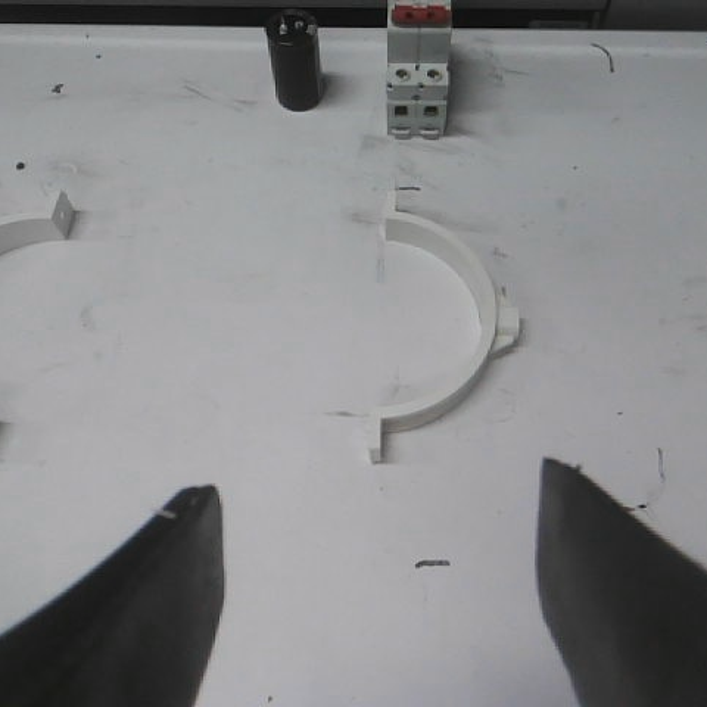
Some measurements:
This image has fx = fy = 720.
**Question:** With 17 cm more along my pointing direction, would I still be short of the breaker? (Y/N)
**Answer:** Y.

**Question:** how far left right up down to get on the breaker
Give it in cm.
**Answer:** 2.1 right and 8.8 up

